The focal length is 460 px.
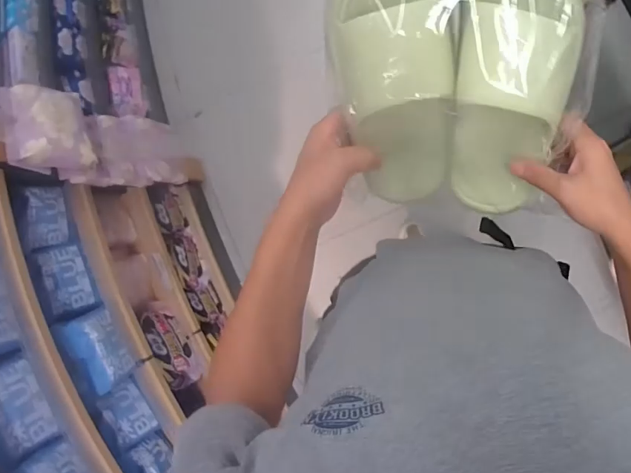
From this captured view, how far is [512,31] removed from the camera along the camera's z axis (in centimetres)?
29.0

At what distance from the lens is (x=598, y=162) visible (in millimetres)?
340

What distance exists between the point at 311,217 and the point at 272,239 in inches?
1.62

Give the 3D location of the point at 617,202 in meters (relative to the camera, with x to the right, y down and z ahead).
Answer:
(0.257, -0.028, 0.332)

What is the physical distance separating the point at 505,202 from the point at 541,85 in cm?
15.1

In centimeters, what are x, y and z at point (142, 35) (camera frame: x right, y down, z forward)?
(-70.8, -72.8, 155.6)

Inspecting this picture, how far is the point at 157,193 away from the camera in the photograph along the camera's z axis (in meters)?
1.327

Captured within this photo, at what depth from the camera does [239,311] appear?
42.2 centimetres

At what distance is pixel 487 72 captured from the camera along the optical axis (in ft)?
1.014

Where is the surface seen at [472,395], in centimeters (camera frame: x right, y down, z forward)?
(8.9, 9.6, 25.0)

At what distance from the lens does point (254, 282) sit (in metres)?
0.422

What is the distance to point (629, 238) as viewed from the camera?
1.084ft

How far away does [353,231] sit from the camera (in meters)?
1.423

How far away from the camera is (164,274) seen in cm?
116.7
